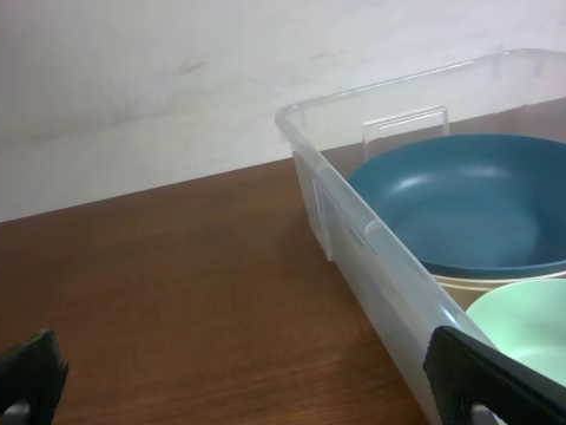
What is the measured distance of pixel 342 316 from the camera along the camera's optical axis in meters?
0.329

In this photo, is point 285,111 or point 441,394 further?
point 285,111

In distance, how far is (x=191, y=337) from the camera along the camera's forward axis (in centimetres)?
33.3

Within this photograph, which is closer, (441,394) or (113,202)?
(441,394)

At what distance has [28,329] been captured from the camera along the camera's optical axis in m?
0.373

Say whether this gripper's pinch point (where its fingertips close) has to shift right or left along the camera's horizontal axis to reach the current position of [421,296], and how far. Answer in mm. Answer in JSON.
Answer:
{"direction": "right", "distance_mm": 65}

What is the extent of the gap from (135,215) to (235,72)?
258 millimetres

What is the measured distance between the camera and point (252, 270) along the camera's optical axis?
40.1 cm

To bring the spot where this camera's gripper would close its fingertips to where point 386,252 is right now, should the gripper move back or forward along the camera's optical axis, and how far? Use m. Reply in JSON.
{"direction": "forward", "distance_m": 0.091}

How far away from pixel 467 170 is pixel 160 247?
355 millimetres

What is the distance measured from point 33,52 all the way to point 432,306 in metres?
0.600

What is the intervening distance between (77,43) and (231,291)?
0.415m

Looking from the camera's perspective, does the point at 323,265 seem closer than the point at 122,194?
Yes

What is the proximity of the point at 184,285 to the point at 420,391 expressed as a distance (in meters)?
0.243

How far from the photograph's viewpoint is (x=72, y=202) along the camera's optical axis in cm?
62.0

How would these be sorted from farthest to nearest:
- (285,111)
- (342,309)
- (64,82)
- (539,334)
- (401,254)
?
(64,82)
(285,111)
(342,309)
(539,334)
(401,254)

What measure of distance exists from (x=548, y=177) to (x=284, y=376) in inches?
11.22

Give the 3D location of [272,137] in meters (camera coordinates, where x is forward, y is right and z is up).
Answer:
(0.618, -0.018, 0.120)

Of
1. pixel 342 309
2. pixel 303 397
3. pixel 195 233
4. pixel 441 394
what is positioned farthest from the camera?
pixel 195 233

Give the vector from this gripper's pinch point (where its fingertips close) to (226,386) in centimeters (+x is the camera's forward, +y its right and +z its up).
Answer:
(19.1, -3.3, -9.8)

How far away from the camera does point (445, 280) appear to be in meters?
0.256

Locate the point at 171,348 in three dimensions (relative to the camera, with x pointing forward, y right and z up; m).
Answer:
(0.326, -0.098, -0.119)

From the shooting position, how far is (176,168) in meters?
0.618

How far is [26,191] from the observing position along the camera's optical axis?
1.966 feet

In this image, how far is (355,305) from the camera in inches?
13.33

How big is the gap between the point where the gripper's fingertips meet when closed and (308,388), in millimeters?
205

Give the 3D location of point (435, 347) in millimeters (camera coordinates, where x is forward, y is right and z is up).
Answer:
(96, 37, -33)
